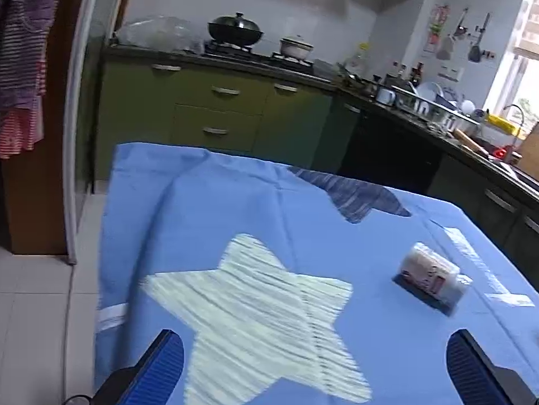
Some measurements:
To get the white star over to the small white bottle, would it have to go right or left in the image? right
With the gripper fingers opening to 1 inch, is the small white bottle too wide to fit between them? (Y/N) Y
